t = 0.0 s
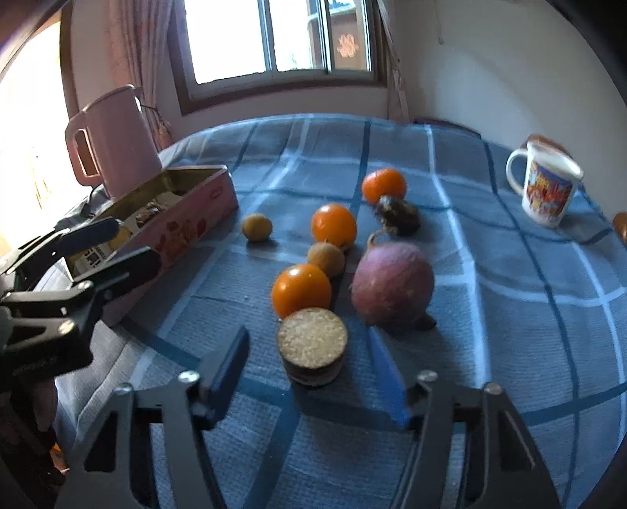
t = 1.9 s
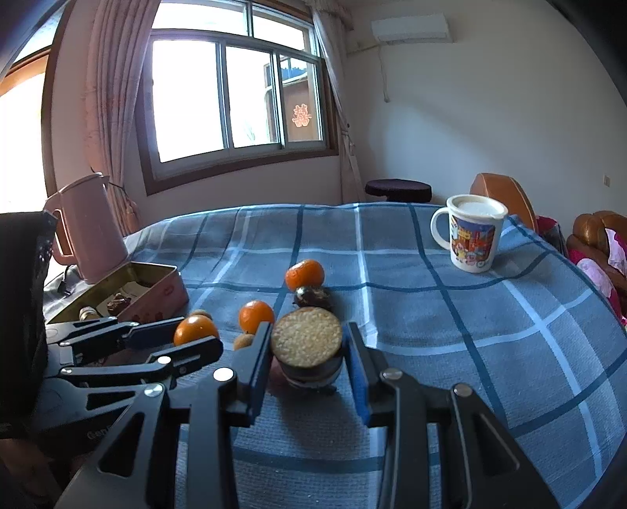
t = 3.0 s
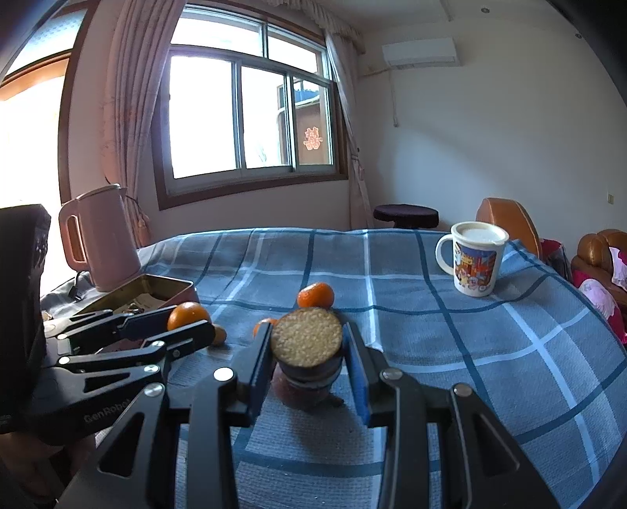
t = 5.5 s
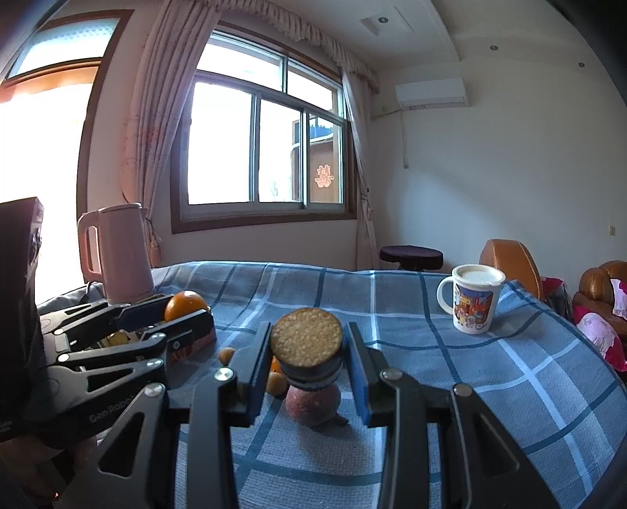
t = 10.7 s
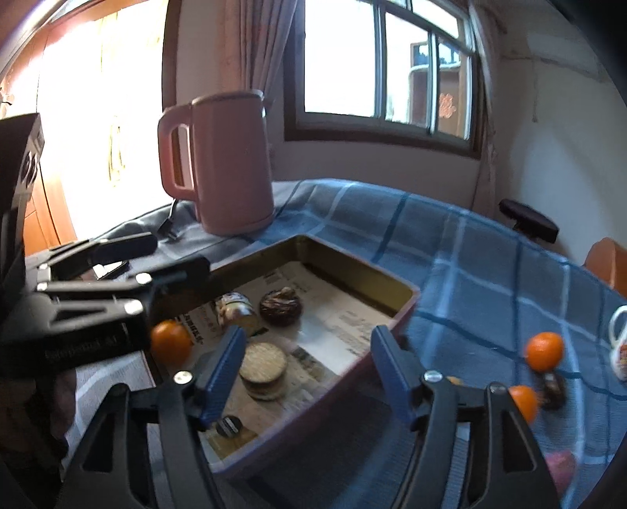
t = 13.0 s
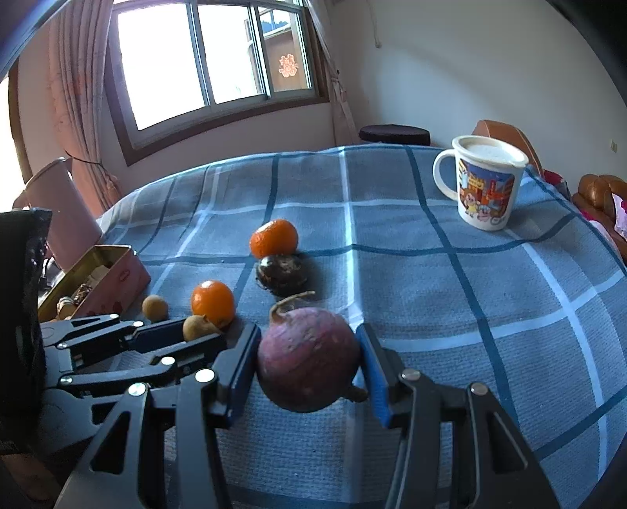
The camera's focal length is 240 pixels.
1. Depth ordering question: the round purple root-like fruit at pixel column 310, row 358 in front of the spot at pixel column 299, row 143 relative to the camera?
yes
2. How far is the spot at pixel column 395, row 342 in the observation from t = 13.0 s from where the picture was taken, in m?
~0.148 meters
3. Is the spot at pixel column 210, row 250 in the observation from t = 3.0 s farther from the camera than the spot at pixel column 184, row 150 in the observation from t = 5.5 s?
no
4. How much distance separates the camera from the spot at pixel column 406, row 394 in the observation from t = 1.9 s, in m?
~0.064 meters
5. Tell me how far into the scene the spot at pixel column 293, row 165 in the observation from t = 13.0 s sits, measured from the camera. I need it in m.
~0.339 meters
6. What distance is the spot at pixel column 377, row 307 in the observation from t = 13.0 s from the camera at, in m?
~0.170 meters
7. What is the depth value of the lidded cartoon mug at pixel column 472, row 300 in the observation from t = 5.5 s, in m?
~0.303 meters
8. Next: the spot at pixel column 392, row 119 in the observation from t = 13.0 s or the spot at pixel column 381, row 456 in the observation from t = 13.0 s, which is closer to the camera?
the spot at pixel column 381, row 456 in the observation from t = 13.0 s
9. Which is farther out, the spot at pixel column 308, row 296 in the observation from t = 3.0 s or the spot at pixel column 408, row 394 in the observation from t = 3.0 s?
the spot at pixel column 308, row 296 in the observation from t = 3.0 s
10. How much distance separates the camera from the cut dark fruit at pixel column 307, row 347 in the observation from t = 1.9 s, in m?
~0.101 meters
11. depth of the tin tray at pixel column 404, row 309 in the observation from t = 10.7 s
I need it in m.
~0.164 meters
